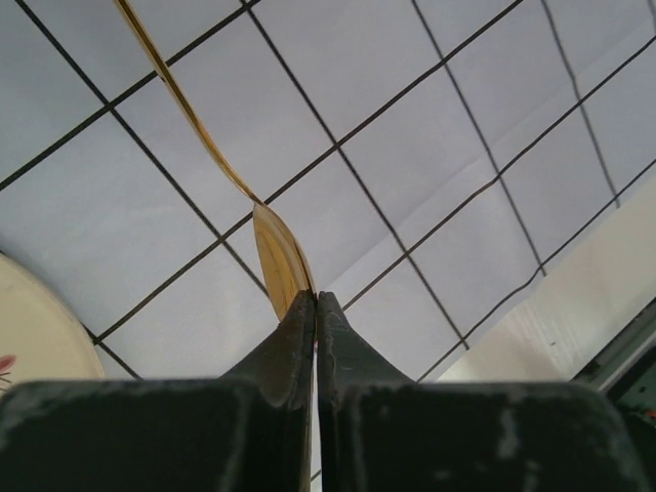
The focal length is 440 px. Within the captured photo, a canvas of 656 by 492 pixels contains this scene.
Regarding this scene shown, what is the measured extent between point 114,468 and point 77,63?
0.696 feet

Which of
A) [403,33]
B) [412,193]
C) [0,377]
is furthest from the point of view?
[412,193]

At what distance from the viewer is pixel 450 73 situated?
0.856 ft

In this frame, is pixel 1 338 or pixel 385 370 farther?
pixel 1 338

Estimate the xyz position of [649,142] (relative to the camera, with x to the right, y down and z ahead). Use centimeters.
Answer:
(24.5, -7.9, 33.7)

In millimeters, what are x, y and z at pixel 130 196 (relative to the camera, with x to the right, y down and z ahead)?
(-96, -24, 212)

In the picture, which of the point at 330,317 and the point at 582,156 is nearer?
the point at 330,317

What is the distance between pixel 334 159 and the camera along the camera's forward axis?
0.247 meters

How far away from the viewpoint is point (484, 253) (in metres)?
0.302

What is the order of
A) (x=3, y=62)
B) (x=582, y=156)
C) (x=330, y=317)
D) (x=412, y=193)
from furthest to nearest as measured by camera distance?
1. (x=582, y=156)
2. (x=412, y=193)
3. (x=3, y=62)
4. (x=330, y=317)

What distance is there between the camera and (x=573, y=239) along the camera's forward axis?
0.330 metres

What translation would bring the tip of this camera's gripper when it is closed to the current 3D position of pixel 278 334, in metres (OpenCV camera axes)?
(-0.007, 0.002, -0.049)

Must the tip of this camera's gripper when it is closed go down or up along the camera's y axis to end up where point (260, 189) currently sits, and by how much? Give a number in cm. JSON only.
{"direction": "up", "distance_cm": 4.9}

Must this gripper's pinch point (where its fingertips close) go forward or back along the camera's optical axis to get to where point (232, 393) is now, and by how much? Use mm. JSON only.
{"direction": "back", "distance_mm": 116}

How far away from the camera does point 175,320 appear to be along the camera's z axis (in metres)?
0.235

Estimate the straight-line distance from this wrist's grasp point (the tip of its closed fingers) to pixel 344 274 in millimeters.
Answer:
118

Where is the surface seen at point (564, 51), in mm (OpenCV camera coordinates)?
(154, -127, 288)

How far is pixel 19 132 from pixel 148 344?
11.8 centimetres

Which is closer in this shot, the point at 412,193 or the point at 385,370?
the point at 385,370

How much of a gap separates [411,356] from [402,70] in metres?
0.181

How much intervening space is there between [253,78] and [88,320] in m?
0.147

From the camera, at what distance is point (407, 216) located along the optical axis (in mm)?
273

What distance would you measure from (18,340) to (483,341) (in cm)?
28.5

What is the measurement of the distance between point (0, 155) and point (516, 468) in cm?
23.0

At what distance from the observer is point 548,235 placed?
1.049 ft

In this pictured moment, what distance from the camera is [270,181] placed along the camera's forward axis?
236 mm

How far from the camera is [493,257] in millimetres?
306
